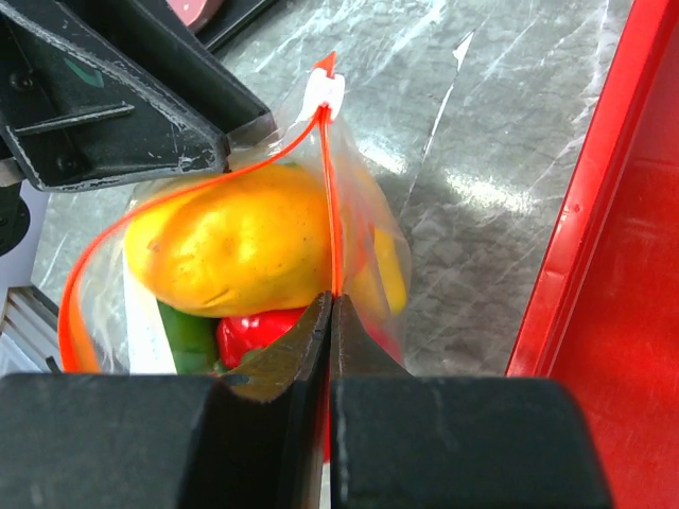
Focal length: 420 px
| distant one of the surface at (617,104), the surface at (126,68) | the surface at (617,104) |
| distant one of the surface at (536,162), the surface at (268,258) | the surface at (536,162) |
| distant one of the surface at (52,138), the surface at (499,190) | the surface at (499,190) |
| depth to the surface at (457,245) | 30.4 cm |
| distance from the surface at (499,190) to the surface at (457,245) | 4.8 cm |
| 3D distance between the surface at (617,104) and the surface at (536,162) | 8.8 cm |
